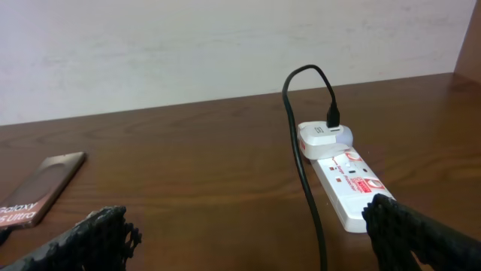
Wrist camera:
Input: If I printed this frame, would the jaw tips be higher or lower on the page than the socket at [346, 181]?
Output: lower
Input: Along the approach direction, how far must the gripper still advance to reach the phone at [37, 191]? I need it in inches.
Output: 8.9
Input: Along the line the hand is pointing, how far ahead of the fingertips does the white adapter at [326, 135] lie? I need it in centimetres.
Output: 22.9
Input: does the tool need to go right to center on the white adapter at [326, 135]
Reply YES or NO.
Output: YES
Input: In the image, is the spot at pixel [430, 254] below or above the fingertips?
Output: below
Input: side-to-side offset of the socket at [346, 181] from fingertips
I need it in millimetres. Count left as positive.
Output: -131
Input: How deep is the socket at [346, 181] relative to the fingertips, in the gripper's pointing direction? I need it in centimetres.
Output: 17.6
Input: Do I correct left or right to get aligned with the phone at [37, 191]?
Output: left
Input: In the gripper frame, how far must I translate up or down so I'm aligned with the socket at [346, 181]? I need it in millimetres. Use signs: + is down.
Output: 104
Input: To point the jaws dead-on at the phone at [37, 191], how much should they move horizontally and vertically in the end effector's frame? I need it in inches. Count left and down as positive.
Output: (12.1, 6.3)
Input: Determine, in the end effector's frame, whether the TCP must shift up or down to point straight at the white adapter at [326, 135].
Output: down
